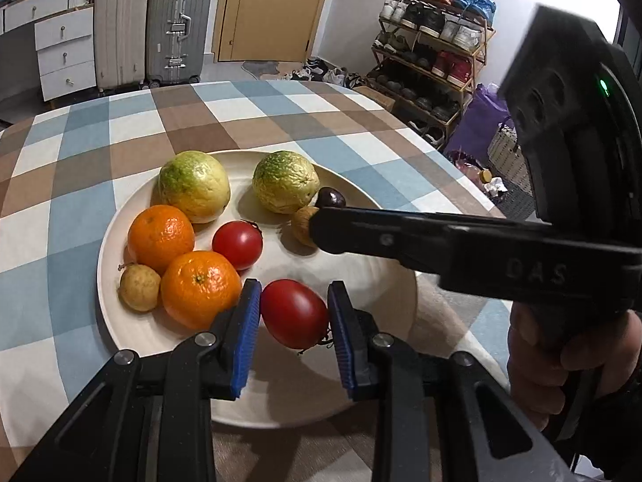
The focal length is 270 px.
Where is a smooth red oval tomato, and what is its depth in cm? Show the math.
Pixel: (294, 314)
Opposite edges: (265, 326), (324, 301)
Span in the image = sqrt((324 - 265)^2 + (326 - 301)^2) = 64 px
True span ≈ 2.7 cm
Distance from the camera = focal length * true span / span in the image = 270 * 2.7 / 64 = 11.4 cm
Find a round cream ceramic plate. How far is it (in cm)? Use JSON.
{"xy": [395, 289], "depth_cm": 17.0}
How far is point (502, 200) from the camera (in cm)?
70.1
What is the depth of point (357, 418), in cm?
11.8
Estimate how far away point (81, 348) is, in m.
0.107
